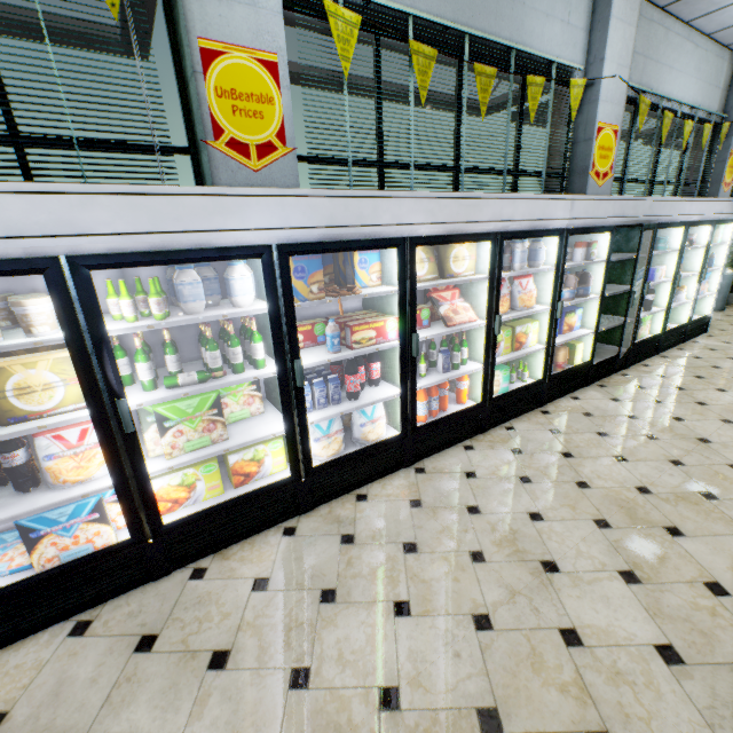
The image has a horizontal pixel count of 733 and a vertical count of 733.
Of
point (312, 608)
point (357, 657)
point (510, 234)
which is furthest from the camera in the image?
point (510, 234)

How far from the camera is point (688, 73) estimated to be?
6383 millimetres

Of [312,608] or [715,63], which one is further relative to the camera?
[715,63]

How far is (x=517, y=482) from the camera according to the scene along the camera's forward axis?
3.09m

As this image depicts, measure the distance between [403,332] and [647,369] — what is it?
4496 millimetres

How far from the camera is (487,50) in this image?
4035mm

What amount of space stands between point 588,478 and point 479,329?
161cm

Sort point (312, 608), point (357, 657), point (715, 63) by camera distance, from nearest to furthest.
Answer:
point (357, 657) < point (312, 608) < point (715, 63)

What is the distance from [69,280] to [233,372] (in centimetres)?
99

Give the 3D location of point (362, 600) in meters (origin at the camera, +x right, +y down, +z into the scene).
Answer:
(-0.02, 1.38, 2.15)

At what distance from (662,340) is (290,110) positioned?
6.29 m

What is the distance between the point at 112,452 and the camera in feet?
6.66

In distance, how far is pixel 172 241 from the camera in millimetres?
1912

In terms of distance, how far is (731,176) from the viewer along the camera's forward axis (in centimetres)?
789

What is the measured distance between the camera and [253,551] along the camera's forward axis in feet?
8.32

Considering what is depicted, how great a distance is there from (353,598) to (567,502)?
1797 millimetres

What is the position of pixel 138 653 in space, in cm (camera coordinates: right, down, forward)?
(-121, 152, 194)

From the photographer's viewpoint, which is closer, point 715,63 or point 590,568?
point 590,568

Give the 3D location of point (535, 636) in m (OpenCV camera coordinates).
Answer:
(0.88, 1.41, 1.92)

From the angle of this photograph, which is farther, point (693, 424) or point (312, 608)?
point (693, 424)

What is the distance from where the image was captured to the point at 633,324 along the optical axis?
202 inches

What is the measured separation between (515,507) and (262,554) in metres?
1.89

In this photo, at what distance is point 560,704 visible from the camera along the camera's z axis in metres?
1.64
